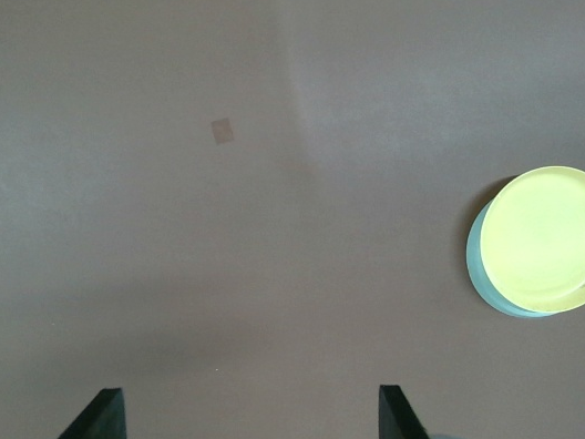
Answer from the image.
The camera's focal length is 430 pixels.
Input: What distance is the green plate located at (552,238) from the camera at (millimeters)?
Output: 565
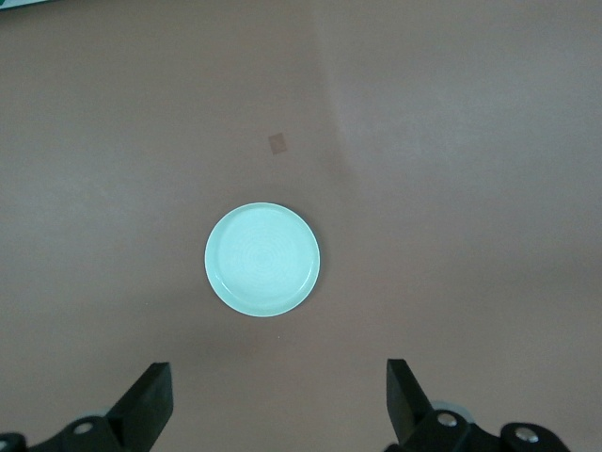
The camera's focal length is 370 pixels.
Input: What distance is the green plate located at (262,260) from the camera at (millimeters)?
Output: 602
